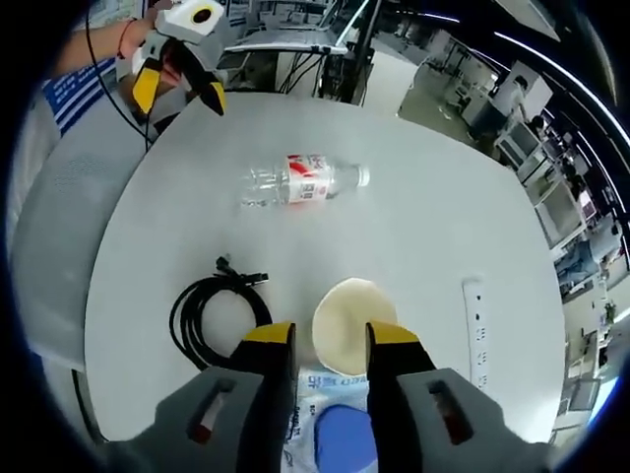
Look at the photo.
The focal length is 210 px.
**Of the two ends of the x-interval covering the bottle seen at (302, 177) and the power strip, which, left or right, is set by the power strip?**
right

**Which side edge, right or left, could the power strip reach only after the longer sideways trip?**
left

